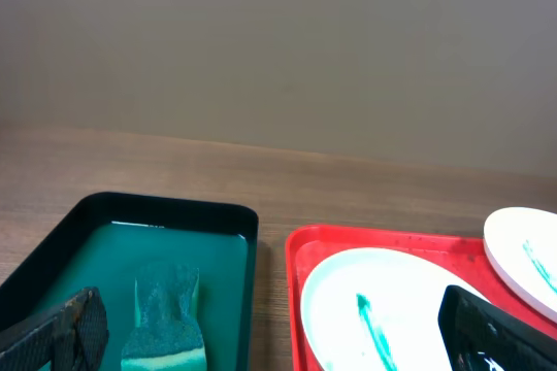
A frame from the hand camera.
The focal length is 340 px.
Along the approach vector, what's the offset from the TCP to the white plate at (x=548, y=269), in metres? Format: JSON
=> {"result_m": 0.224}
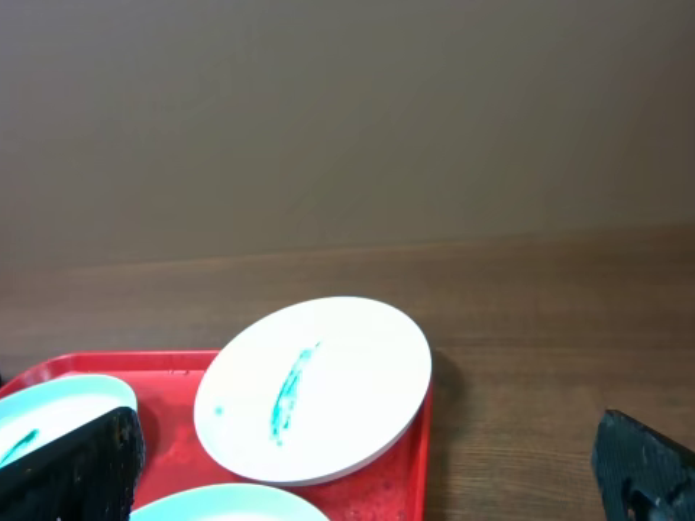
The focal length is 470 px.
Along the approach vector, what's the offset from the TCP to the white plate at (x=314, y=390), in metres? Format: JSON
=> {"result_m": 0.223}
